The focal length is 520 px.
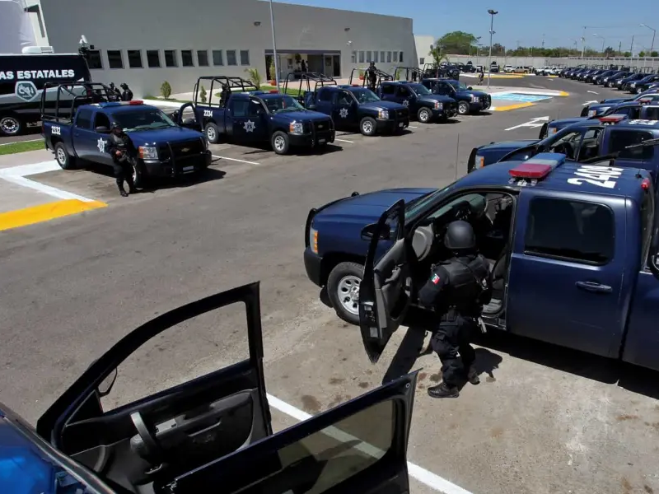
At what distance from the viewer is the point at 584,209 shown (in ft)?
12.3

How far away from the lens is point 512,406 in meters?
3.99

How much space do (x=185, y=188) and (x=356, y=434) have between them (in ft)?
34.3

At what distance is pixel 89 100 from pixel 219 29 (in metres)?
23.0

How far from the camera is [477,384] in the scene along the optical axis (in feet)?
14.1

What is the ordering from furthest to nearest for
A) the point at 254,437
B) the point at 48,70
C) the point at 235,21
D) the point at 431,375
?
the point at 235,21
the point at 48,70
the point at 431,375
the point at 254,437

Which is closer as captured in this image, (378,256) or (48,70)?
(378,256)

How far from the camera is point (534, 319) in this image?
13.2 feet

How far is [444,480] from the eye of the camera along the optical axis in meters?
3.36

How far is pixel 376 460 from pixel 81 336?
4.31 metres

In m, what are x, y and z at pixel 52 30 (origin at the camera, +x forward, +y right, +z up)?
(30.07, -15.06, 11.85)

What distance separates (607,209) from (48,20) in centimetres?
3346

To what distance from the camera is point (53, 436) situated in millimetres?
2288

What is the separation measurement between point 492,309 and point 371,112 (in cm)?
1521

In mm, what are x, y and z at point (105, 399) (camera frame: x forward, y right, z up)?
(4183, -1711, -1177)

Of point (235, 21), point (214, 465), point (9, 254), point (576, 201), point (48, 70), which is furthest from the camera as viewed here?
point (235, 21)

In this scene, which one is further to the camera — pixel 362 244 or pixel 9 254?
pixel 9 254

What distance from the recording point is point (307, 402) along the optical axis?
4.24m

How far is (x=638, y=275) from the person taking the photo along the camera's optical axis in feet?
11.6

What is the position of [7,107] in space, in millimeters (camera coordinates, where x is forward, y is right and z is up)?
(20378, -11782, 5142)

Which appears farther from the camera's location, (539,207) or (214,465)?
(539,207)

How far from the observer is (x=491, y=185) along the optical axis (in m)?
4.18

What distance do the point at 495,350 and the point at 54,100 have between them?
2105cm
